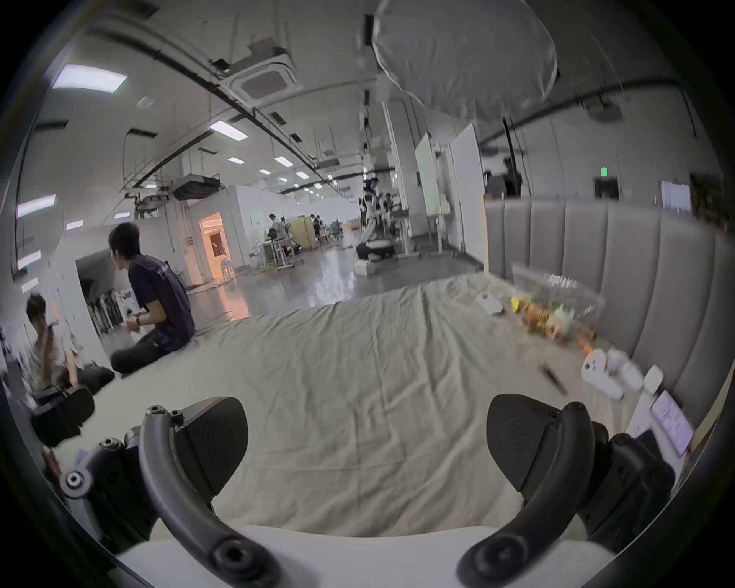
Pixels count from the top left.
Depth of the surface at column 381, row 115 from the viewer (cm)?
The depth is 512 centimeters.

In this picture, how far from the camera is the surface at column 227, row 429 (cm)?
7 centimeters, roughly.

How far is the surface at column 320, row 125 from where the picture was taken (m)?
It's roughly 5.57 meters from the lens.

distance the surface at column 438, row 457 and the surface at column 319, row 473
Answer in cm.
Close to 19 centimeters.

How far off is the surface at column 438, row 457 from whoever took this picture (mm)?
264 millimeters.

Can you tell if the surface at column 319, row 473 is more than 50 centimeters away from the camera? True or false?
false

